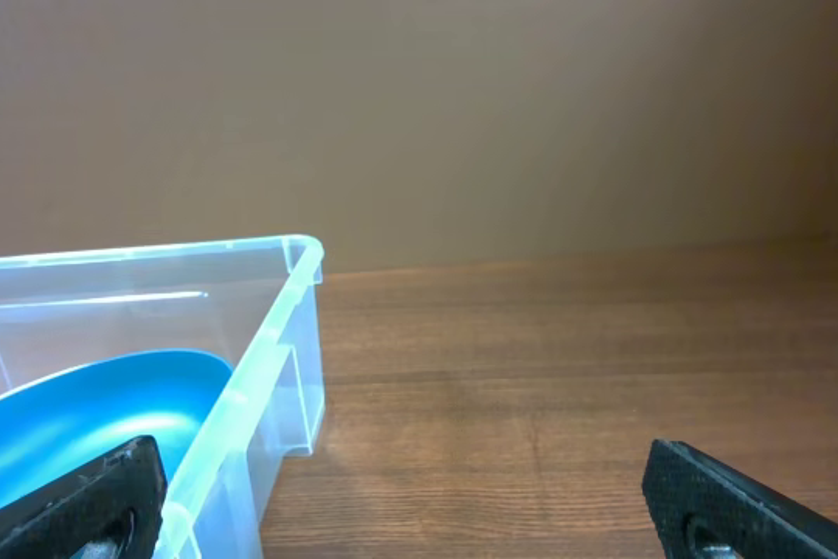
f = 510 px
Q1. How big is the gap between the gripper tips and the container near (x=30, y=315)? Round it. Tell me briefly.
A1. About 44 centimeters from the container near (x=30, y=315).

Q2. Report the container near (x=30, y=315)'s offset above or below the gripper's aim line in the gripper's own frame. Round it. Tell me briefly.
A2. It's 12 centimeters down.

